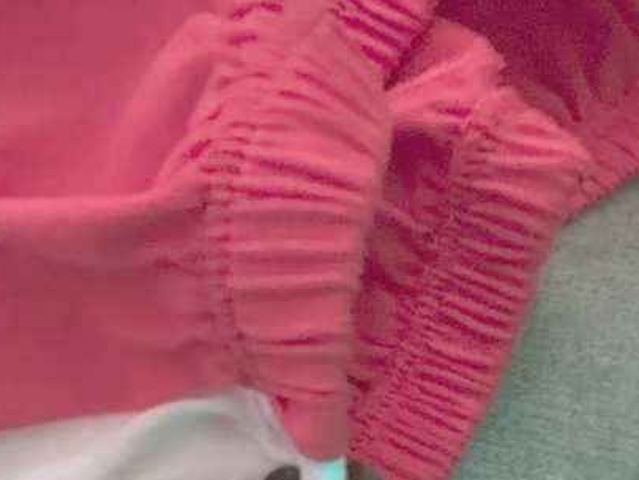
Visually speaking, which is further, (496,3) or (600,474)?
(496,3)

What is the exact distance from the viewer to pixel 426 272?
11.6 cm

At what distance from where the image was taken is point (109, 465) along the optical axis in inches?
3.95

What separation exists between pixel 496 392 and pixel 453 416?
0.048 ft

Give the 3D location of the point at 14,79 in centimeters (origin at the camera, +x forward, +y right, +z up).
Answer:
(12.6, -4.6, 2.4)

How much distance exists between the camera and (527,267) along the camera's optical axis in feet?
0.377

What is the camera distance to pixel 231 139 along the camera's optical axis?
0.099m

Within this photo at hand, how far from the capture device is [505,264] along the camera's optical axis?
0.378 ft

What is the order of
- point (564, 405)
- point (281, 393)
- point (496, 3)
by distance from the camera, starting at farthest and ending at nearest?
1. point (496, 3)
2. point (564, 405)
3. point (281, 393)

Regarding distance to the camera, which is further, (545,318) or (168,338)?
(545,318)

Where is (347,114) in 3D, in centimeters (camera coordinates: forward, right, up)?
(10.2, 0.3, 1.5)

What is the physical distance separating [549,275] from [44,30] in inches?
3.60

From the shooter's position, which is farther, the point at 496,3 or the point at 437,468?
the point at 496,3

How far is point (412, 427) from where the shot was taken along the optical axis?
111 mm

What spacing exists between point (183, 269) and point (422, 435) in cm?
4.1

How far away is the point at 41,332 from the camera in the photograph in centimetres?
10.5

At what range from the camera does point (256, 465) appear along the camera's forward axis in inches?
3.98

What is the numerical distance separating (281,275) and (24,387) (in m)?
0.040

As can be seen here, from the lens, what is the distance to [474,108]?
114mm

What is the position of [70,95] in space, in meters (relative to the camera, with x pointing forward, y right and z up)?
(0.124, -0.037, 0.021)

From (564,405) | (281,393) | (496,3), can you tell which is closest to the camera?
(281,393)

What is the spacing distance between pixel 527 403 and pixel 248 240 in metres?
0.056
